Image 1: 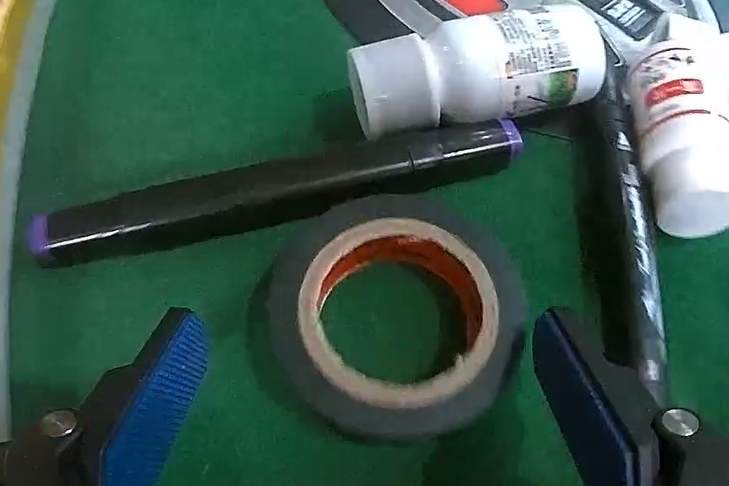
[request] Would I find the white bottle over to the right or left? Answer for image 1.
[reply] right
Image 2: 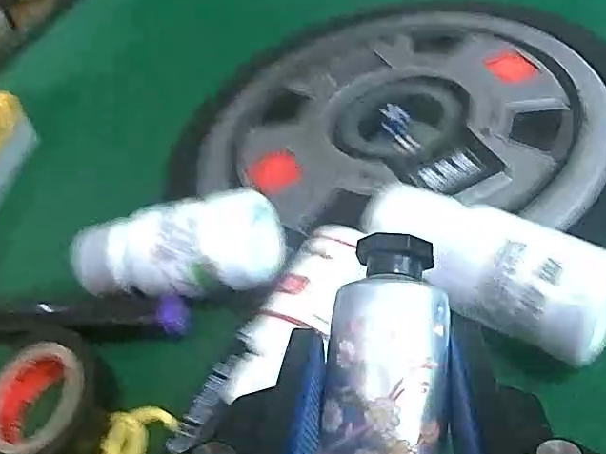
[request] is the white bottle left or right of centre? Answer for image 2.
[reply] left
